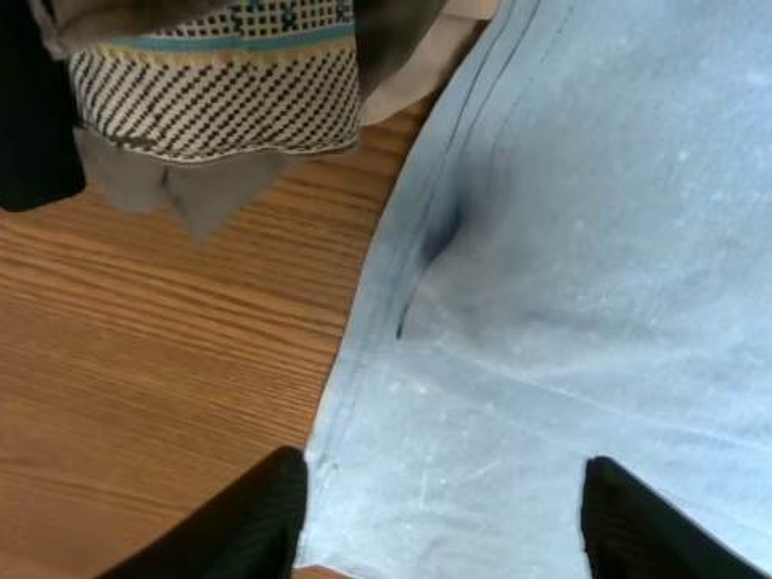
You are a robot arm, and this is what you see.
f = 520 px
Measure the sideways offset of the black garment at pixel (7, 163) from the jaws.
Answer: Left 79 mm
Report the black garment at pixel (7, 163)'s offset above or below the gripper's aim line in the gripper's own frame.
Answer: Up 52 mm
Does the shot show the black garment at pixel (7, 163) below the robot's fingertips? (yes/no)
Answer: No
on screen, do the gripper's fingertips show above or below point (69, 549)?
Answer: Above
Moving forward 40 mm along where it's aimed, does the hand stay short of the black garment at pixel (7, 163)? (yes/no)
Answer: No
